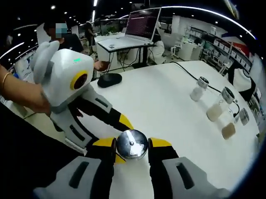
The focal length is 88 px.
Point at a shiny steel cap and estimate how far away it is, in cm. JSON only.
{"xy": [132, 144], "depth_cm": 10.6}
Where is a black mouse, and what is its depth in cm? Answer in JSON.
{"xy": [109, 79], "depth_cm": 32.1}
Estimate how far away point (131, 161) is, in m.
0.15
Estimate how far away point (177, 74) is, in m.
0.40
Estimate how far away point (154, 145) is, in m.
0.08
